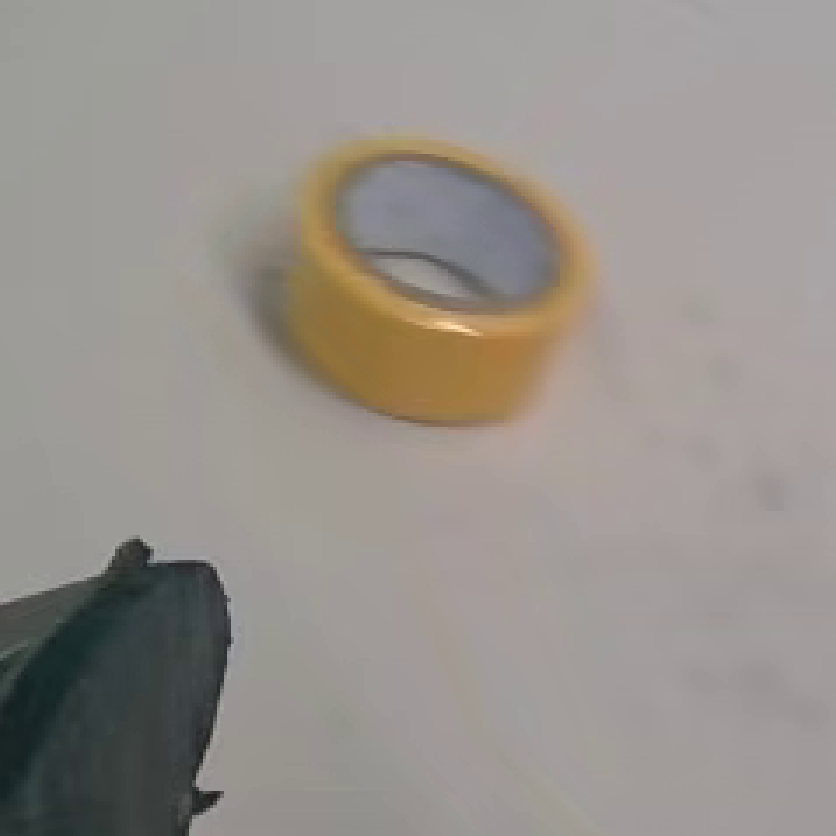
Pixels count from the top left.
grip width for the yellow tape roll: 1.5 inches
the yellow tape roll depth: 7.7 inches
